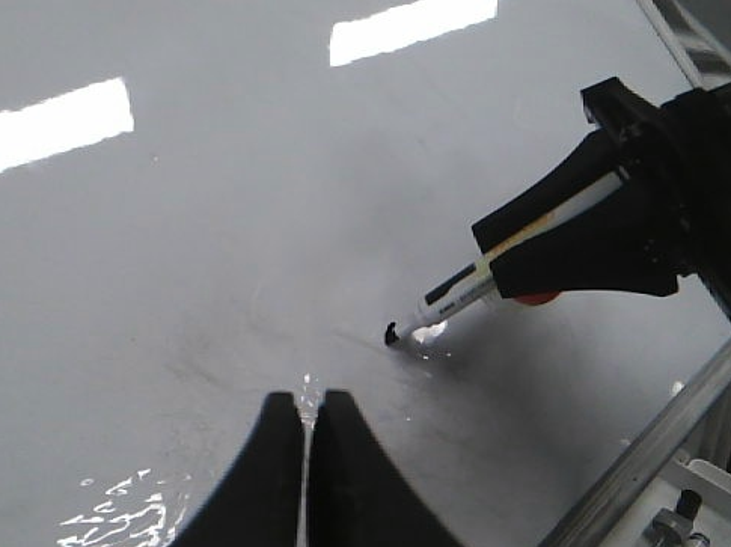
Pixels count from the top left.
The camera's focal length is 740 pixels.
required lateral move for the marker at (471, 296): Right
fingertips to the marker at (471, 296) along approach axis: 22.1 centimetres
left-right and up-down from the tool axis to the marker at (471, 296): 8.1 centimetres to the right, 7.9 centimetres down
